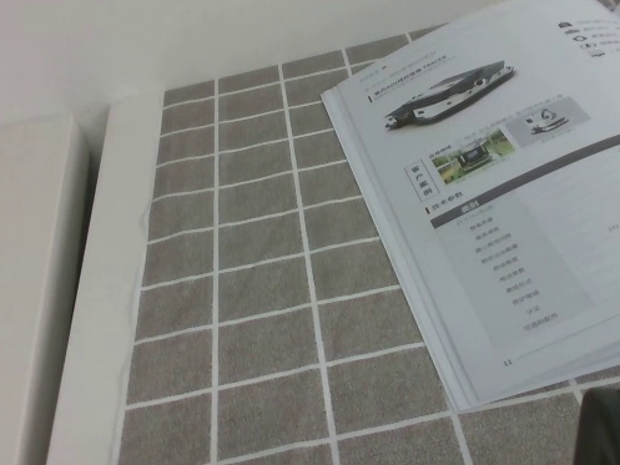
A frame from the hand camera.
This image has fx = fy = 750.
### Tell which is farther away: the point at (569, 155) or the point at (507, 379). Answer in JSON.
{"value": "point at (569, 155)"}

